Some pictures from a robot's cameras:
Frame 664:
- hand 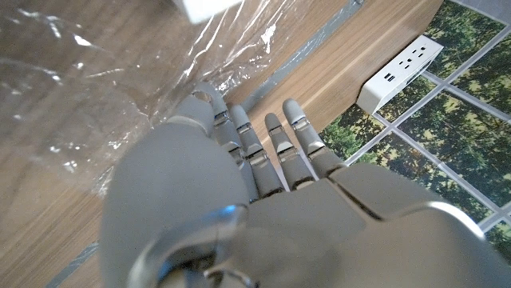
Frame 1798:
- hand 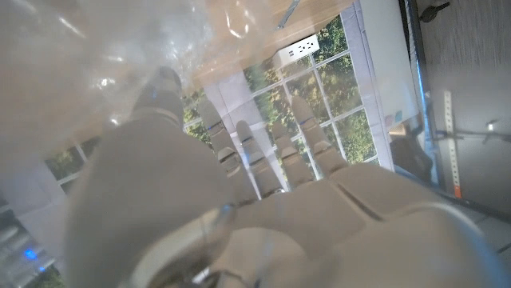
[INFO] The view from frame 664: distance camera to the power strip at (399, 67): 34 centimetres
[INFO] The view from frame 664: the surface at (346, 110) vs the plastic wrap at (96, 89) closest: The plastic wrap at (96, 89)
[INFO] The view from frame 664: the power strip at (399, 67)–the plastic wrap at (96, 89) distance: 45 centimetres
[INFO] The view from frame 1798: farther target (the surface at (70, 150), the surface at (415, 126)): The surface at (415, 126)
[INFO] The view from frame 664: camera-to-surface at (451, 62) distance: 37 centimetres
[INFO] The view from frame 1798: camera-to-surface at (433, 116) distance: 146 centimetres
